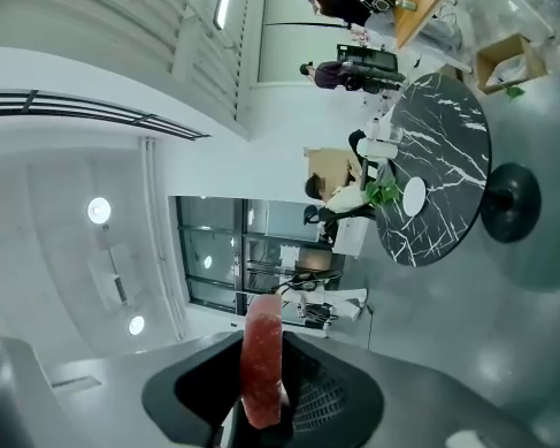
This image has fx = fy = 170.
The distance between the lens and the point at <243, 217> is 4.22m.
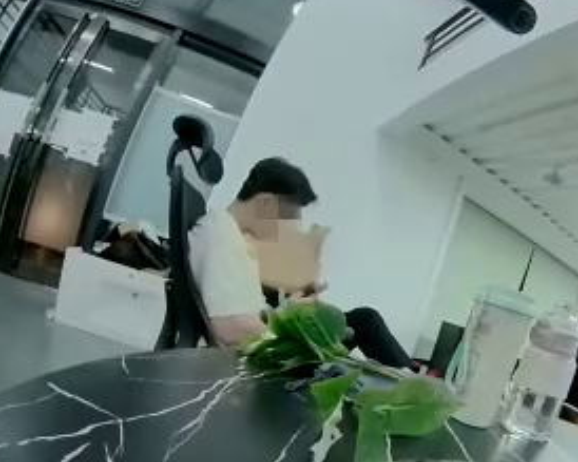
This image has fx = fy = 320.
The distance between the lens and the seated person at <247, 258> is 1.08m.
